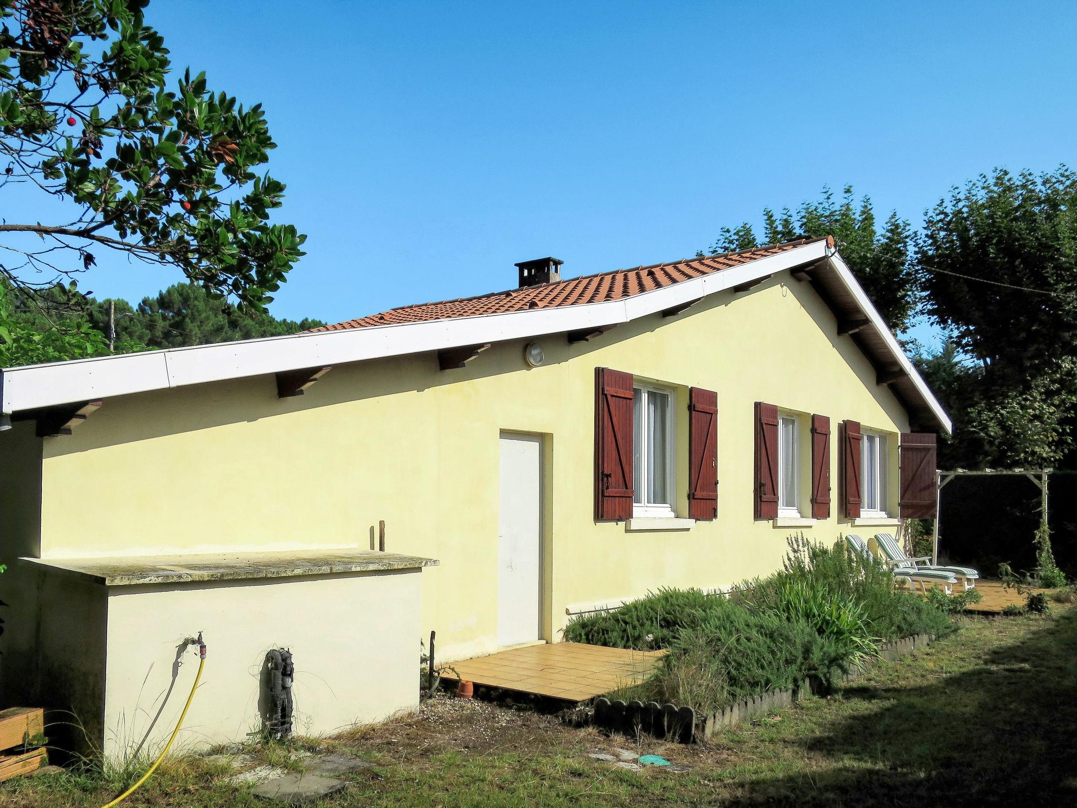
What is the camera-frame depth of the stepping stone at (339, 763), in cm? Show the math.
Opposite edges: (306, 766), (371, 762)
Physical size across the view ≈ 34.1 cm
Size in the image = √((371 - 306)² + (766 - 762)²) = 65 px
Focal length ≈ 920 px
Depth = focal length × physical size / size in the image = 920 × 34.1 / 65 = 482.6 cm
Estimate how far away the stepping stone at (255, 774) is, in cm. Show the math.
Opposite edges: (227, 783), (283, 768)
Physical size across the view ≈ 28.2 cm
Size in the image = √((283 - 227)² + (783 - 768)²) = 58 px
Depth = focal length × physical size / size in the image = 920 × 28.2 / 58 = 447.3 cm
